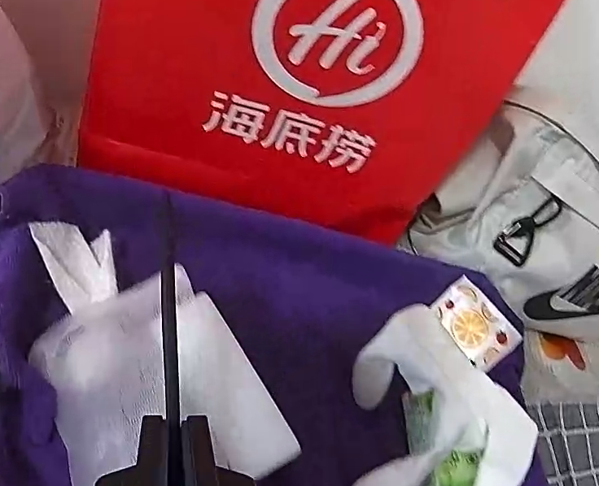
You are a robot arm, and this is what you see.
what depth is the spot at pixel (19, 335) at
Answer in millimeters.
That's 193 mm.
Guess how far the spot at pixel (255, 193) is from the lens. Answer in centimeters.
The depth is 30.6 cm.
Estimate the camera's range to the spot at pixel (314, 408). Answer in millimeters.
Looks like 271 mm.
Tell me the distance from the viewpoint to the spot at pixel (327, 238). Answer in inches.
The depth is 12.6 in.
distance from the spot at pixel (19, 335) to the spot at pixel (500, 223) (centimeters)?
That's roughly 33.3 cm.
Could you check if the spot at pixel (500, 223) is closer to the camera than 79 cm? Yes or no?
yes
